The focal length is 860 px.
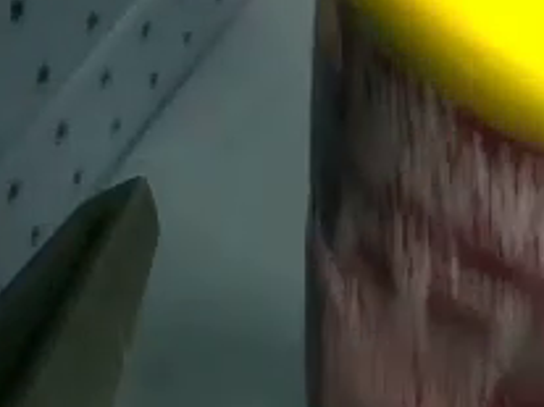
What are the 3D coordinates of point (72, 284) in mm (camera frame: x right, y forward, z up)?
(-22, 103, -10)

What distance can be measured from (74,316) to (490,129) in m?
0.050

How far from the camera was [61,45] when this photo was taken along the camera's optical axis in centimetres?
26.4

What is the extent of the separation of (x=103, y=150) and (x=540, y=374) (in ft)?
0.696

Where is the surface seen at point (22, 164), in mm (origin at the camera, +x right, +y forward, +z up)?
(-69, 263, 10)

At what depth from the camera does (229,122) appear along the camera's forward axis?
1.076 feet

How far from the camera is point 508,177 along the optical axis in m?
0.085

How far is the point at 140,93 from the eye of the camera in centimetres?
31.3

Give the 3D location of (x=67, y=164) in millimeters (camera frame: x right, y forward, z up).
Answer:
(-61, 284, 11)

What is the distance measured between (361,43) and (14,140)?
18.7 cm

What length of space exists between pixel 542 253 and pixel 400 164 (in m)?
0.019

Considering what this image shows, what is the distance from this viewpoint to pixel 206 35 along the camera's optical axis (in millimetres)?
343

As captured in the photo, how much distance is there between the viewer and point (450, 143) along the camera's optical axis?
0.282ft

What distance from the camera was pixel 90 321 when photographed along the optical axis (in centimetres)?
10.3

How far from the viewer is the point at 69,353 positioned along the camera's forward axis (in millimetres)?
97

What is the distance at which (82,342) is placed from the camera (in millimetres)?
101
